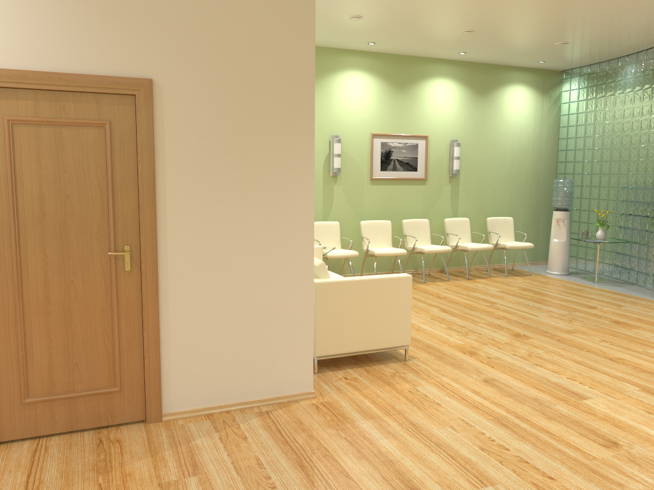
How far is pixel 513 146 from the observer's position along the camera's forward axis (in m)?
9.50

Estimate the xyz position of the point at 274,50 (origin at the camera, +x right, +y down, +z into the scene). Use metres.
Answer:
(-0.33, -1.24, 3.61)

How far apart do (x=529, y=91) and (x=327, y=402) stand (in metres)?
7.49

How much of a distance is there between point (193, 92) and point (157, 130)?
1.05 feet

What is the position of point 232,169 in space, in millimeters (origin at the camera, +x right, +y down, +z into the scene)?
(-602, -480, 3594)

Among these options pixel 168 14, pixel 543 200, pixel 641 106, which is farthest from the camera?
pixel 543 200

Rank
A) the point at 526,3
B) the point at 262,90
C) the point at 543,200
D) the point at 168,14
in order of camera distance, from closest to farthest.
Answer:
1. the point at 168,14
2. the point at 262,90
3. the point at 526,3
4. the point at 543,200

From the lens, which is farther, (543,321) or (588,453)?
(543,321)

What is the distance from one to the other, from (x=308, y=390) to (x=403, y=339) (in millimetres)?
1108

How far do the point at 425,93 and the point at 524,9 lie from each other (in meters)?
2.70

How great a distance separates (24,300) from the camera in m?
3.23

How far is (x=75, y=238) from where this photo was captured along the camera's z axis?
330 cm

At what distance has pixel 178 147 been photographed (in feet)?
11.3

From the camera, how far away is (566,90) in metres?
9.63

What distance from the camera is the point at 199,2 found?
340 centimetres

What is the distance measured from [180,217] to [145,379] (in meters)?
1.03

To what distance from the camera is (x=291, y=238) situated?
3.80 metres

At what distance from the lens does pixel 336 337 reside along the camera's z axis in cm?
451

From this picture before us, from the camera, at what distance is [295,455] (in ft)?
10.5

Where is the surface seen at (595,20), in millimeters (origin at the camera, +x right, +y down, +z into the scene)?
(3096, -2588, 6530)

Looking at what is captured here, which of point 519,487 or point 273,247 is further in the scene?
point 273,247

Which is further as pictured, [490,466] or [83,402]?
[83,402]

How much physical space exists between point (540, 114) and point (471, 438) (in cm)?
762
